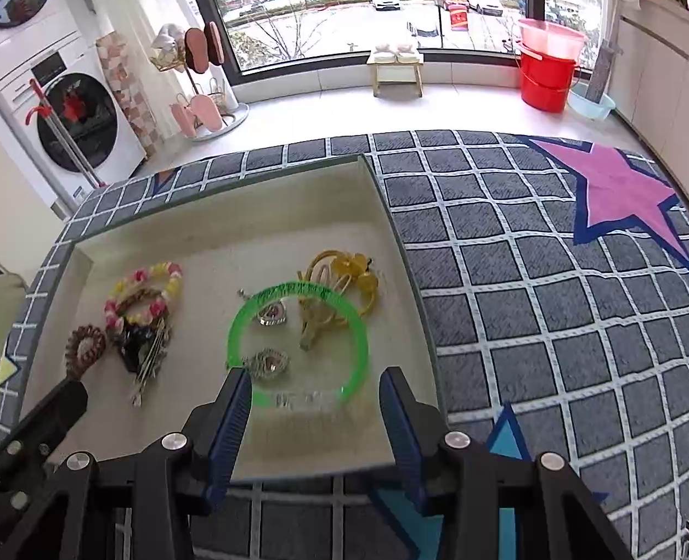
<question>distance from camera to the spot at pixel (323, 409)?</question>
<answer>0.170 m</answer>
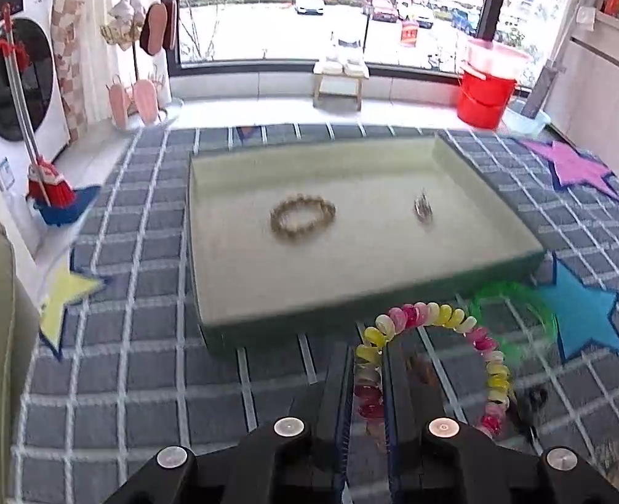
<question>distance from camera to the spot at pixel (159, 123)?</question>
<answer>1.671 m</answer>
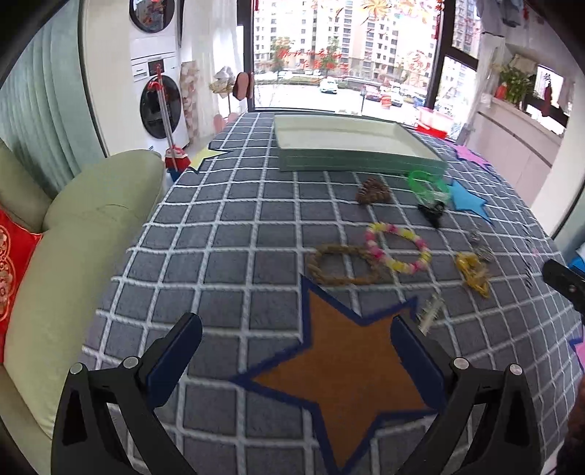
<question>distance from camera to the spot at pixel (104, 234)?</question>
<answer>0.336 m</answer>
